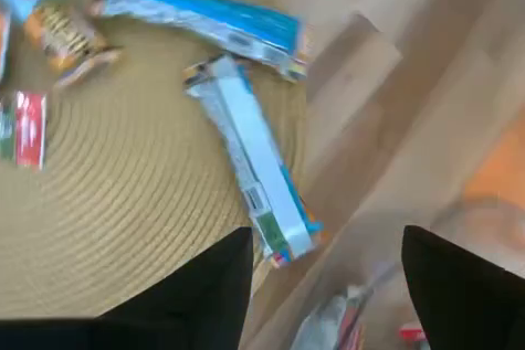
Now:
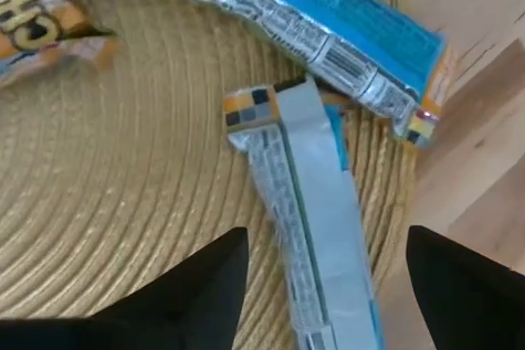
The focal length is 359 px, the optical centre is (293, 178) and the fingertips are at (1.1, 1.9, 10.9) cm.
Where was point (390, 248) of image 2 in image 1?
[300, 147]
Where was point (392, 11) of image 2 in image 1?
[260, 9]
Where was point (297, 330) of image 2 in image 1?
[242, 190]
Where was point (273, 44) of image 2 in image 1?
[203, 39]
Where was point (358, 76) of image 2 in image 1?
[249, 46]
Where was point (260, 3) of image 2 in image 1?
[188, 18]
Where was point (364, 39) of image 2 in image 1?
[245, 25]
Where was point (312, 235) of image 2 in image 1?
[237, 129]
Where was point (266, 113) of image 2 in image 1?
[205, 74]
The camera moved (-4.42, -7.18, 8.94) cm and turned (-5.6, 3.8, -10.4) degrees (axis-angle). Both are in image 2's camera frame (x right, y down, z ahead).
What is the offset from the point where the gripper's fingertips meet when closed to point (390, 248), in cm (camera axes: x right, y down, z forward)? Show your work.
Same point in image 1: (300, 147)
Lens distortion: small
Corrected for the turn = (300, 147) rotated by (5.6, -3.8, 10.4) degrees = (285, 111)
Parallax in y = 111 − 248 = -137 px
Pixels from centre = 111 − 178 = -67 px
Depth = (focal length × move down − pixels from centre × move ahead) / parallax = (359 × (-7.18) − (-67) × 8.94) / (-137) = (-2577.62 − (-598.98)) / (-137) = -1978.64 / (-137) = 14.4 cm
Right of the camera = (x − centre x) × depth / focal length = (390 − 293) × 14.4 / 359 = 3.9 cm
Down from the camera = (y − centre y) × depth / focal length = (248 − 178) × 14.4 / 359 = 2.8 cm
Offset = (right, down, depth) − fingertips = (3.9, 2.8, 14.4) − (1.1, 1.9, 10.9) = (2.8, 0.9, 3.5) cm
Is that point where the fingertips would close? no
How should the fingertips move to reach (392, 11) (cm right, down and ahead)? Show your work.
Same point in image 1: (260, 9)
Lens distortion: small
Corrected for the turn = (260, 9) rotated by (5.6, -3.8, 10.4) degrees = (270, -43)
Parallax in x = 270 − 392 = -122 px
Pixels from centre = 270 − 293 = -23 px
Depth = (focal length × move right − pixels from centre × move ahead) / parallax = (359 × (-4.42) − (-23) × 8.94) / (-122) = (-1586.78 − (-205.62)) / (-122) = -1381.16 / (-122) = 11.3 cm
Right of the camera = (x − centre x) × depth / focal length = (392 − 293) × 11.3 / 359 = 3.1 cm
Down from the camera = (y − centre y) × depth / focal length = (11 − 178) × 11.3 / 359 = -5.3 cm
Offset = (right, down, depth) − fingertips = (3.1, -5.3, 11.3) − (1.1, 1.9, 10.9) = (2.0, -7.2, 0.4) cm
Is that point where the fingertips would close? no
